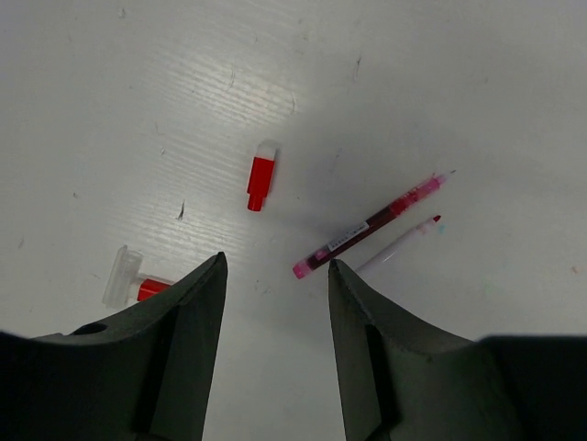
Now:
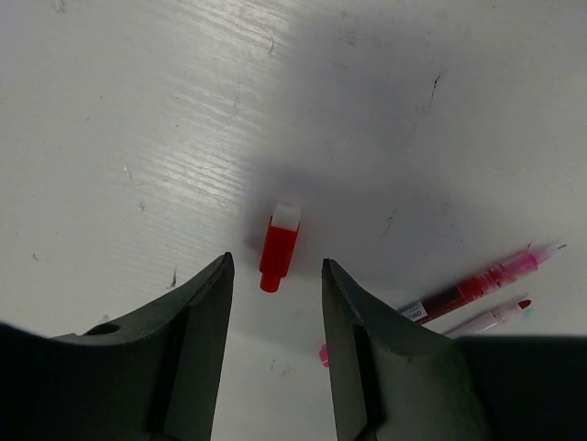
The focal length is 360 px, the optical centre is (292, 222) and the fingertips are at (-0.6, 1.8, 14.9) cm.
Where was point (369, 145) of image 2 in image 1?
[320, 102]
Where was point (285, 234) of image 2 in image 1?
[266, 163]
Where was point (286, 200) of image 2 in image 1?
[266, 140]
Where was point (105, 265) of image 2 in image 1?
[130, 201]
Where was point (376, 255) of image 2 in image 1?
[330, 182]
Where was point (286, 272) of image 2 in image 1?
[267, 193]
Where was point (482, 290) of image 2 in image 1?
[406, 205]
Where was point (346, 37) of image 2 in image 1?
[301, 34]
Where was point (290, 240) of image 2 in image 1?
[269, 167]
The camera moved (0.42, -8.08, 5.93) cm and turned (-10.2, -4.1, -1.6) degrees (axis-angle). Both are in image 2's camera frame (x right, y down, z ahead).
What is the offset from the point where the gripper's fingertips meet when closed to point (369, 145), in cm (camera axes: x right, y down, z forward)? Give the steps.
Same point in image 1: (320, 102)
Lens distortion: small
Corrected for the turn = (320, 102) rotated by (10.2, 4.1, 1.6) degrees = (354, 25)
Parallax in y = 25 − 145 = -120 px
Pixels from centre = 25 − 222 = -197 px
Depth = (focal length × move down − pixels from centre × move ahead) / parallax = (360 × (-8.08) − (-197) × 5.93) / (-120) = (-2908.8 − (-1168.21)) / (-120) = -1740.59 / (-120) = 14.5 cm
Right of the camera = (x − centre x) × depth / focal length = (369 − 292) × 14.5 / 360 = 3.1 cm
Down from the camera = (y − centre y) × depth / focal length = (145 − 222) × 14.5 / 360 = -3.1 cm
From the fingertips = (right, down, depth) − fingertips = (3.1, -3.1, 14.5) − (-0.6, 1.8, 14.9) = (3.7, -4.9, -0.4) cm
Is that point where the fingertips would close? no
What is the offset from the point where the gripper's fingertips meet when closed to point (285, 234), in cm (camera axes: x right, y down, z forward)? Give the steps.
Same point in image 1: (266, 163)
Lens distortion: small
Corrected for the turn = (266, 163) rotated by (10.2, 4.1, 1.6) degrees = (294, 94)
Parallax in y = 94 − 234 = -140 px
Pixels from centre = 94 − 222 = -128 px
Depth = (focal length × move down − pixels from centre × move ahead) / parallax = (360 × (-8.08) − (-128) × 5.93) / (-140) = (-2908.8 − (-759.04)) / (-140) = -2149.76 / (-140) = 15.4 cm
Right of the camera = (x − centre x) × depth / focal length = (285 − 292) × 15.4 / 360 = -0.3 cm
Down from the camera = (y − centre y) × depth / focal length = (234 − 222) × 15.4 / 360 = 0.5 cm
From the fingertips = (right, down, depth) − fingertips = (-0.3, 0.5, 15.4) − (-0.6, 1.8, 14.9) = (0.3, -1.3, 0.5) cm
Is that point where the fingertips would close? maybe
